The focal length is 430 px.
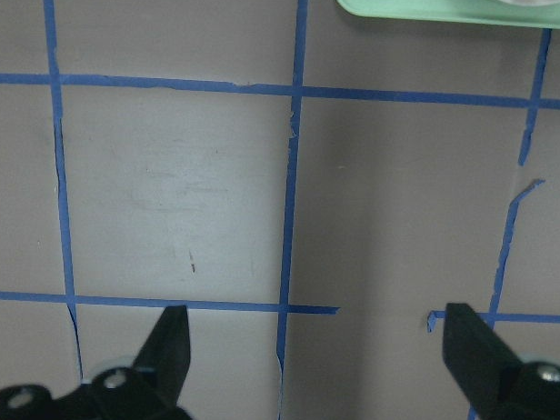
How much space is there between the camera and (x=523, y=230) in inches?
17.94

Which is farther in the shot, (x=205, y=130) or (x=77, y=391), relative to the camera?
(x=205, y=130)

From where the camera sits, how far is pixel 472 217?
45.2 cm

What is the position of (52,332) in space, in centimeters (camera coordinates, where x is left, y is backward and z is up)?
(25.9, -48.6, -13.9)

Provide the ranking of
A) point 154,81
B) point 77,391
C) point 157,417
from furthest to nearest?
point 154,81 > point 77,391 > point 157,417

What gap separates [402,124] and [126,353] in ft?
1.303

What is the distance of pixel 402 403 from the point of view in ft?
1.674

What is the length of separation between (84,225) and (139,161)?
9.4 cm

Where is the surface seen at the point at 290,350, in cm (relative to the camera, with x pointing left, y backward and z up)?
(-1.2, -49.2, -16.3)

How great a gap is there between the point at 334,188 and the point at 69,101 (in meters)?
0.278

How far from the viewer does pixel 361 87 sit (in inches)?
16.46

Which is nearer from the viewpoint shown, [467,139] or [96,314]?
[467,139]

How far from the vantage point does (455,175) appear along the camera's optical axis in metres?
0.440

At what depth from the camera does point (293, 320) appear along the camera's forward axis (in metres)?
0.482

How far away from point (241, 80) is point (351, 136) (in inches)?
4.82

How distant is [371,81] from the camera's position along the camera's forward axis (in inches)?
16.40

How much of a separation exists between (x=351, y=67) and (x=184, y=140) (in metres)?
0.180

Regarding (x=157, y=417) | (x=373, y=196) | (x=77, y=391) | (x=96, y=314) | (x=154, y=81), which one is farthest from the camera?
(x=96, y=314)

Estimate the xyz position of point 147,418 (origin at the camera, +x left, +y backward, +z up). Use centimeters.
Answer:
(2.5, -8.0, -3.9)

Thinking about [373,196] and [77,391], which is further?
[373,196]

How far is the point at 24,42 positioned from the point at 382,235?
0.404 metres

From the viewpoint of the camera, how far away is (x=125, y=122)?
42.4 cm

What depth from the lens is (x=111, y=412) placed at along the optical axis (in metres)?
0.087
